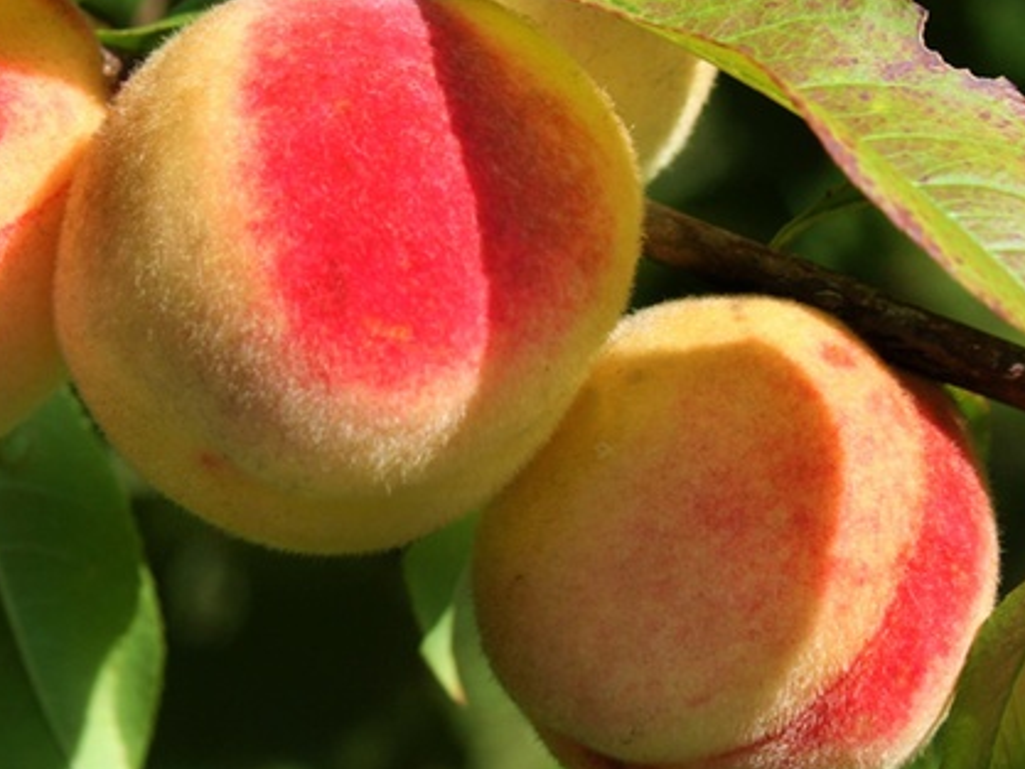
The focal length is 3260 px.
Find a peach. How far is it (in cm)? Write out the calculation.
Pixel: (342, 256)
Endpoints: (131, 463), (559, 50)
Size in pixels = √((559 − 131)² + (463 − 50)²) = 595 px
True size ≈ 6.0 cm
Depth = focal length × true size / size in pixels = 3260 × 6.0 / 595 = 32.9 cm
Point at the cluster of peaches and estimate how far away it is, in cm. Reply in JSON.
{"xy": [318, 298], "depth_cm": 32.4}
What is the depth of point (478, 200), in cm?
32.8
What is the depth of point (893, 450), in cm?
35.7
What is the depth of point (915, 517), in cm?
35.6
